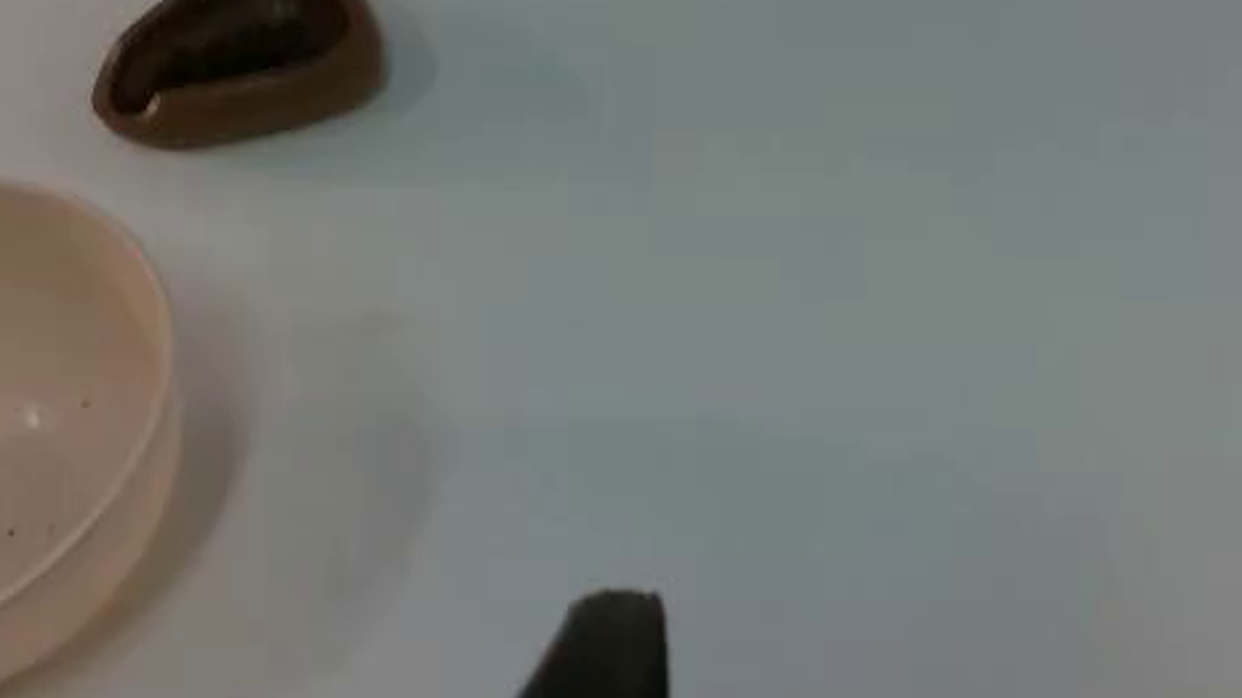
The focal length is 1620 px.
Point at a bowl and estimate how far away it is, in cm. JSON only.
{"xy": [30, 342], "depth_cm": 48.4}
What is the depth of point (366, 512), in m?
0.449
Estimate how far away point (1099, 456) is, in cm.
45.1
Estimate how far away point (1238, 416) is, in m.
0.458
